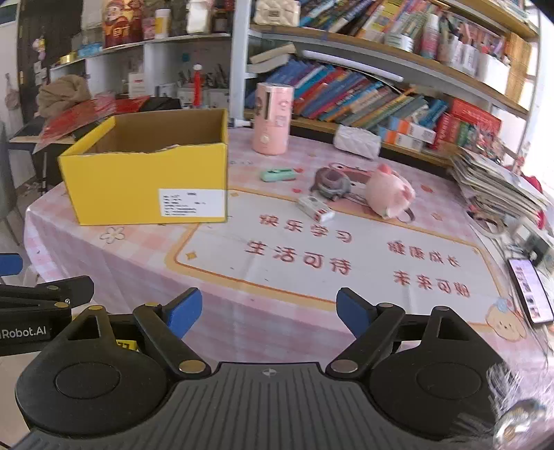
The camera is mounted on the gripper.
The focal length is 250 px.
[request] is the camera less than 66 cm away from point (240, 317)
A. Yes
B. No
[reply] A
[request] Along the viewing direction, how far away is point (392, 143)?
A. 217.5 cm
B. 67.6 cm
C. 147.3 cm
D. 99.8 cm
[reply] B
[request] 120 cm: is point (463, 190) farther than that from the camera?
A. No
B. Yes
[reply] A
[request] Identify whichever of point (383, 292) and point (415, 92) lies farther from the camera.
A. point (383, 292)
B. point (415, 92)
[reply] B
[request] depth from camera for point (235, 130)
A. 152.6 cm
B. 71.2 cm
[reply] B
